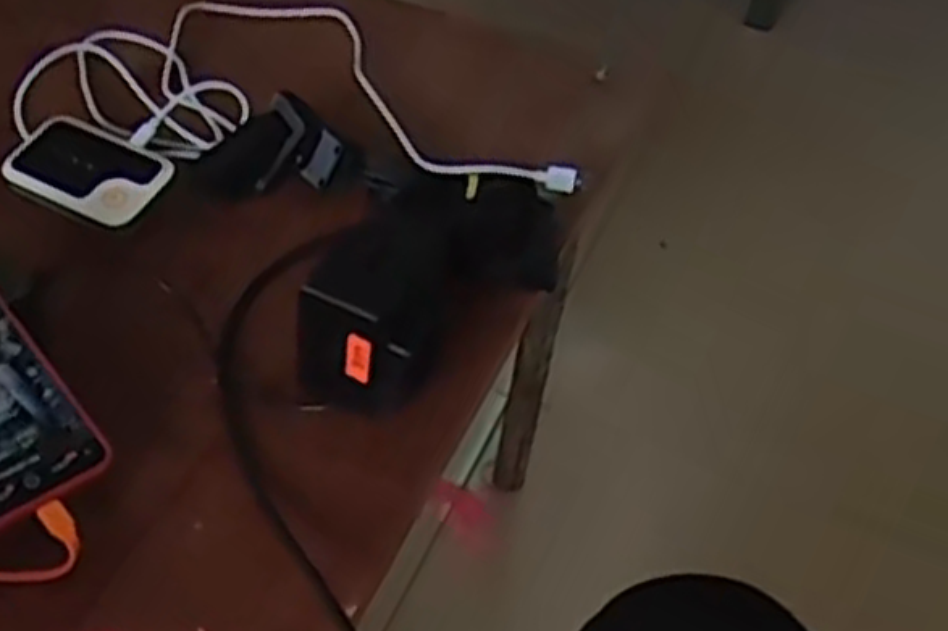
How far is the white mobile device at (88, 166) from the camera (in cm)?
67.3
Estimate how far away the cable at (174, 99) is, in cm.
73.9
